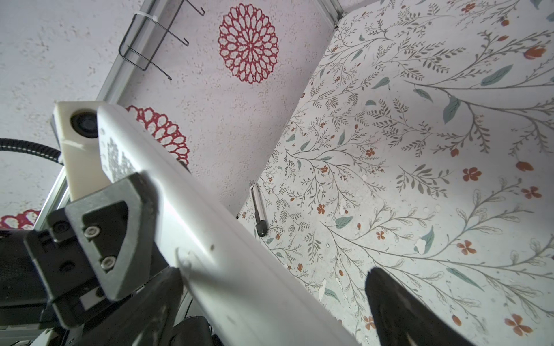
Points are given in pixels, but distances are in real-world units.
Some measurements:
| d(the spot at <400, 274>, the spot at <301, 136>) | 32.1 cm |
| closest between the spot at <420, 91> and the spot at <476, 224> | the spot at <476, 224> |
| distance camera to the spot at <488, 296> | 18.6 cm |
